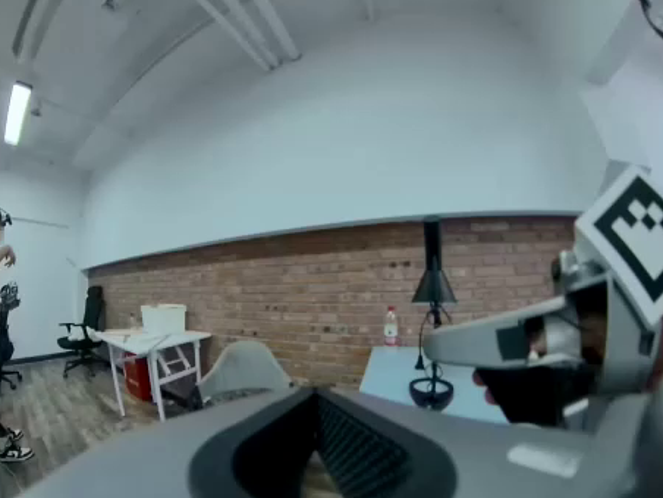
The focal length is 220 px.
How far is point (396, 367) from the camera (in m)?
0.843
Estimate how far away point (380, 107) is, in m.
1.022
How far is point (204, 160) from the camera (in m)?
1.502
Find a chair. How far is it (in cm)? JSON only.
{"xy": [241, 367], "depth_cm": 118.9}
